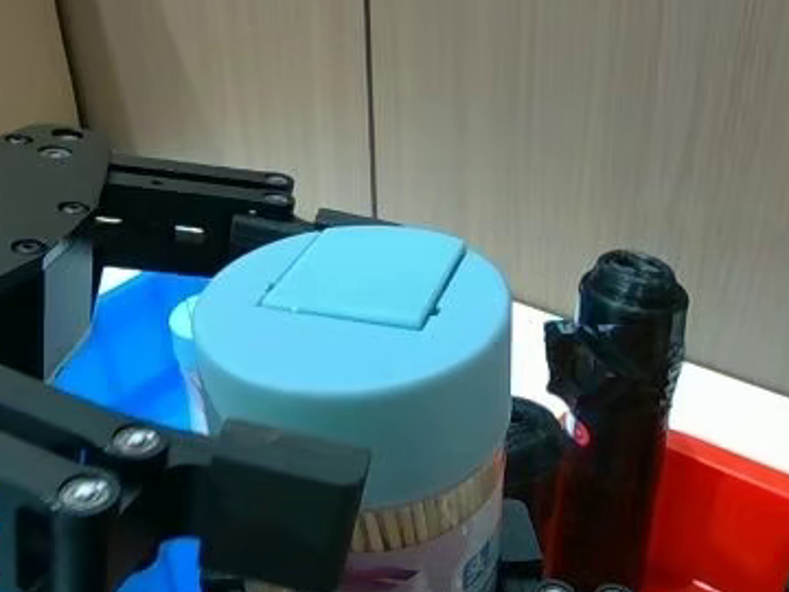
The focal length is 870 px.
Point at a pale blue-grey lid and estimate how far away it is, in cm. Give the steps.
Position in the image: (349, 336)
Edge pixels: (198, 366), (509, 366)
Apparent size = 509 − 198 = 311 px
Actual size ≈ 4.2 cm
Depth = focal length × actual size / apparent size = 870 × 4.2 / 311 = 11.7 cm
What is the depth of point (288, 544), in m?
0.107
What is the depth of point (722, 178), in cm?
49.1
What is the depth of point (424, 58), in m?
0.595
